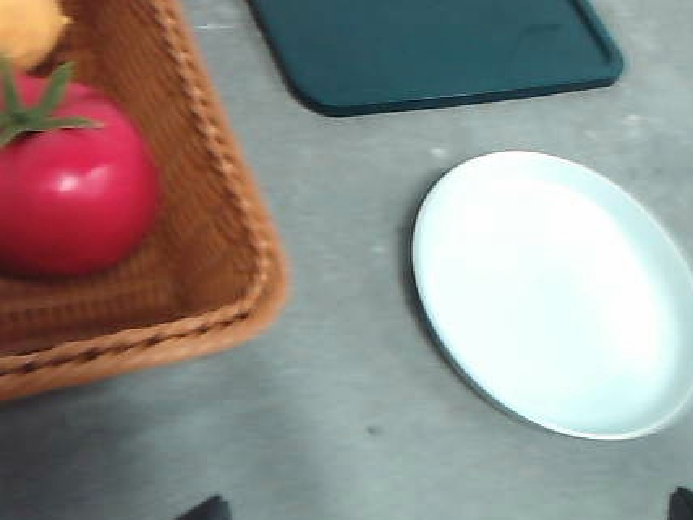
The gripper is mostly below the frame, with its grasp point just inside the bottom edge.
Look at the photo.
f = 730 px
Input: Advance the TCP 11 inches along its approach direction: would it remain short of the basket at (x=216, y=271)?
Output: Nope.
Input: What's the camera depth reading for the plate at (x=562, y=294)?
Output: 17.1 inches from the camera.
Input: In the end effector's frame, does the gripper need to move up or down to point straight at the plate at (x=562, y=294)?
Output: The gripper should go down.
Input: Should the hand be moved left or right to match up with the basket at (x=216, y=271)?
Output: Hmm, left.
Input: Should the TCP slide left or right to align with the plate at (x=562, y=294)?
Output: The plate at (x=562, y=294)? right.
